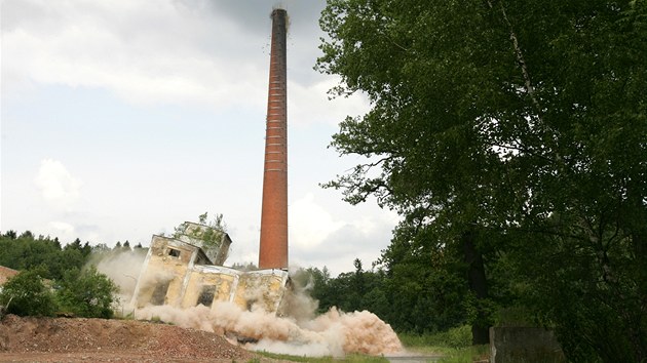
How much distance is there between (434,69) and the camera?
36.0ft

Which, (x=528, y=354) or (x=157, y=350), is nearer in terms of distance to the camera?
(x=528, y=354)

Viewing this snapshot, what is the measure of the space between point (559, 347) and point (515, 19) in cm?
695

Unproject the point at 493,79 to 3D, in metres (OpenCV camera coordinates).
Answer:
(3.41, -2.05, 10.61)

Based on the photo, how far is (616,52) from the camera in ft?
30.3

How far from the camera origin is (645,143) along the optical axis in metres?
8.55

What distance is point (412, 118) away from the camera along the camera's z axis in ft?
40.3

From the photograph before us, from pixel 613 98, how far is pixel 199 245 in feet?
100

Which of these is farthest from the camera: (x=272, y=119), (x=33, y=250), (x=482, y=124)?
(x=33, y=250)

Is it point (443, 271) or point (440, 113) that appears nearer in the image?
point (440, 113)

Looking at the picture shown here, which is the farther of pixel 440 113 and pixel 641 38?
pixel 440 113

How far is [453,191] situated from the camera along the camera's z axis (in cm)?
1242

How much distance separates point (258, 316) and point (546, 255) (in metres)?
21.8

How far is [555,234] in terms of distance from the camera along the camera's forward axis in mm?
10078

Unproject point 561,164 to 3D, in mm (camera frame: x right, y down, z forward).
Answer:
(4381, -312, 9742)

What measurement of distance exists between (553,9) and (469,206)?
14.1ft

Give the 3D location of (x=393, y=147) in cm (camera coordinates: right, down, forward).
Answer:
(256, -125, 1920)

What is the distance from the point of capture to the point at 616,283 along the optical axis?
30.7 feet

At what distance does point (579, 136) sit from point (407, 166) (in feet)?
14.5

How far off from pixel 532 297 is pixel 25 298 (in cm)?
1949

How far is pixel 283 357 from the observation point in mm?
21969

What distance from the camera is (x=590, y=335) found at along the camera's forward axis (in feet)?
31.1

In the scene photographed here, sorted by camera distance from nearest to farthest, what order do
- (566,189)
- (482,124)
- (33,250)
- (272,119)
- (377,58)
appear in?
(566,189)
(482,124)
(377,58)
(272,119)
(33,250)
